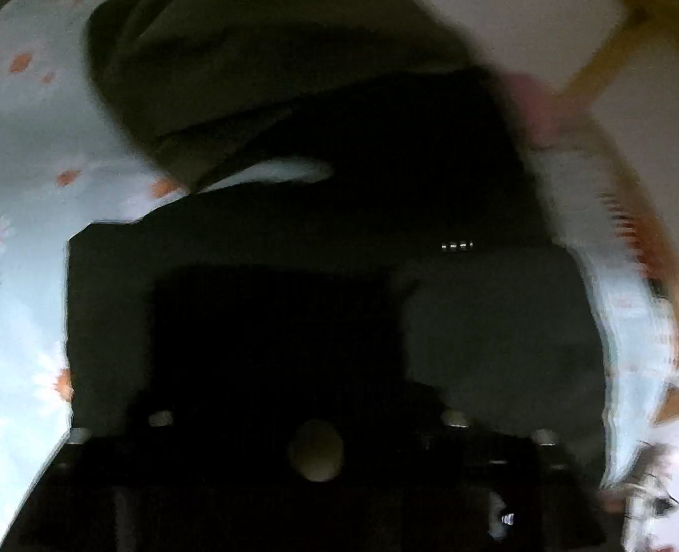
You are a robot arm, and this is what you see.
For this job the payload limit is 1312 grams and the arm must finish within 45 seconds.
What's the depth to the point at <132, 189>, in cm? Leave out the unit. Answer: 19.1
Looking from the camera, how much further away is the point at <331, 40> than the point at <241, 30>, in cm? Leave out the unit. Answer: 2.6
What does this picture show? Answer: A dark, blurry piece of fabric that looks like a garment lies on a pale blue floral cloth, with a black gripper at the bottom of the view.
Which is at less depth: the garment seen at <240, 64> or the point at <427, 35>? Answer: garment seen at <240, 64>
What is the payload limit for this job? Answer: The payload limit is 1312 grams.
